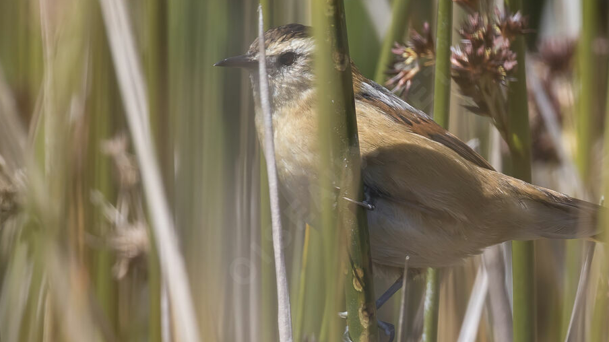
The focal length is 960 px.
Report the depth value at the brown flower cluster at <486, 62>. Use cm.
24.2 centimetres.
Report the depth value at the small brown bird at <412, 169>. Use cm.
26.6 centimetres.
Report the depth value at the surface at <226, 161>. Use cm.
27.7 centimetres.
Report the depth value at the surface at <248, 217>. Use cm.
27.0 centimetres.
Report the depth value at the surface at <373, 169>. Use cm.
26.1 centimetres.
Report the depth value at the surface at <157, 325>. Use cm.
25.6 centimetres.
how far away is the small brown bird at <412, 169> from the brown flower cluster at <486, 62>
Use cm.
3.9 centimetres.
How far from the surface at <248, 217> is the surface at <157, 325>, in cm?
3.9 centimetres.
